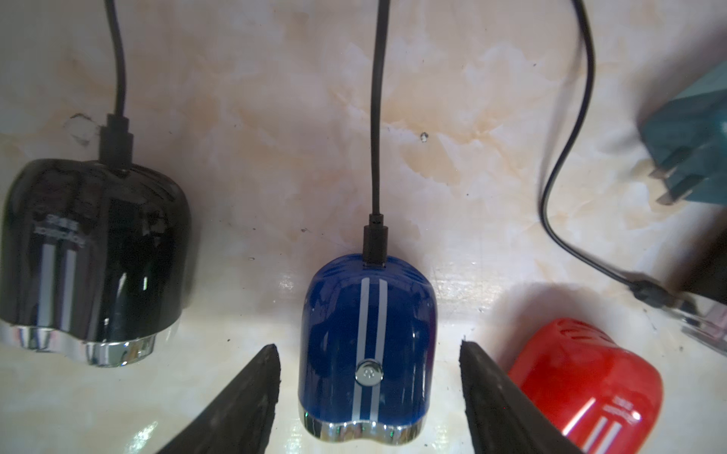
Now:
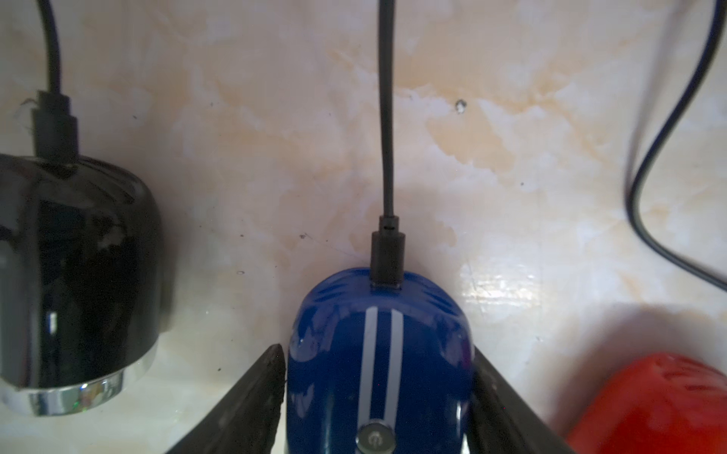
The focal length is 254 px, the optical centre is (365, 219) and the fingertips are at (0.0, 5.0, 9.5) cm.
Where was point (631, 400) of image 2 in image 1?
[540, 350]
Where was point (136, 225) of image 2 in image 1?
[175, 218]
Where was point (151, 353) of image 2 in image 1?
[176, 323]
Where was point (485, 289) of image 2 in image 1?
[441, 272]
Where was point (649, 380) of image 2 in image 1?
[552, 335]
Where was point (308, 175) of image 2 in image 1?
[309, 183]
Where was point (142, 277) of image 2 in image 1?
[176, 260]
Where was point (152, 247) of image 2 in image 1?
[184, 237]
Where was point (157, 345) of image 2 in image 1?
[180, 317]
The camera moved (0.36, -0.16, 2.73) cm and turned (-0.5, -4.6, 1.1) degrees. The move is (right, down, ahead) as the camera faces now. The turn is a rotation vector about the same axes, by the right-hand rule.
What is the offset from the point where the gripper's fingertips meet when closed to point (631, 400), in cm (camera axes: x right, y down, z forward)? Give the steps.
In image 1: (540, 350)
Lens distortion: small
Corrected for the turn = (540, 350) rotated by (0.5, 4.6, -1.1) degrees = (574, 351)
Parallax in x = 574 - 631 = -57 px
Pixels from centre = 574 - 365 = 209 px
Depth = (focal length × move right - pixels from centre × move ahead) / parallax = (254 × 0.36 - 209 × 2.73) / (-57) = (91.44 - 570.57) / (-57) = -479.13 / (-57) = 8.4 cm
Right of the camera ≈ 8.9 cm
Down from the camera ≈ 5.7 cm
Offset = (right, down, depth) - fingertips = (8.9, 5.7, 8.4) - (0.0, 5.0, 9.5) = (8.9, 0.7, -1.1) cm
Between the fingers? no
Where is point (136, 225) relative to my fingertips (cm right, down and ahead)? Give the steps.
In image 1: (175, 218)
Lens distortion: small
Corrected for the turn = (175, 218) rotated by (0.5, 4.6, -1.1) degrees = (205, 219)
Parallax in x = 205 - 136 = 69 px
Pixels from centre = 205 - 365 = -160 px
Depth = (focal length × move right - pixels from centre × move ahead) / parallax = (254 × 0.36 - (-160) × 2.73) / 69 = (91.44 - (-436.8)) / 69 = 528.24 / 69 = 7.7 cm
Right of the camera = (x - centre x) × depth / focal length = (136 - 365) × 7.7 / 254 = -6.9 cm
Down from the camera = (y - centre y) × depth / focal length = (225 - 219) × 7.7 / 254 = 0.2 cm
Offset = (right, down, depth) - fingertips = (-6.9, 0.2, 7.7) - (0.0, 5.0, 9.5) = (-6.9, -4.8, -1.8) cm
Between the fingers? no
